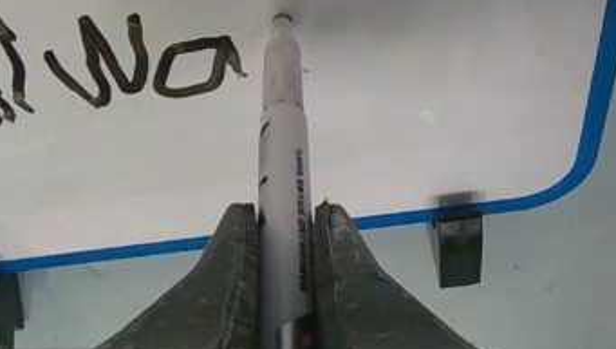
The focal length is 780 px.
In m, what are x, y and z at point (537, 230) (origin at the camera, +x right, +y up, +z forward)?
(0.076, -0.018, 0.261)

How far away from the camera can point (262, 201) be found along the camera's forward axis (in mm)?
139

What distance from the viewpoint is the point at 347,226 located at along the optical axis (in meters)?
0.128

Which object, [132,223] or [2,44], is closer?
[2,44]

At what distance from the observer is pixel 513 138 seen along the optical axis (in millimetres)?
212

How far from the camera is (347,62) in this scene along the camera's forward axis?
0.187 m

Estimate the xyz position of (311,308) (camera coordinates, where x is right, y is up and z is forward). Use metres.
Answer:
(0.000, -0.019, 0.115)

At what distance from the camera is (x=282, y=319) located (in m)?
0.112

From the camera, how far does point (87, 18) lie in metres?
0.173

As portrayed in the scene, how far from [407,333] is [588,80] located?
0.132 m

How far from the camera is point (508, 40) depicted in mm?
184

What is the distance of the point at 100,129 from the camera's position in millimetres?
201

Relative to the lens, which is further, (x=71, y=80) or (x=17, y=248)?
(x=17, y=248)

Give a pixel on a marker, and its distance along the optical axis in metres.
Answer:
[282,120], 0.155 metres

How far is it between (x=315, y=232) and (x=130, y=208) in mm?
108

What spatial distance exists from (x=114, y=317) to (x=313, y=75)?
0.413 ft

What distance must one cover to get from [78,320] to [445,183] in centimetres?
13.4

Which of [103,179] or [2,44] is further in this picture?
[103,179]
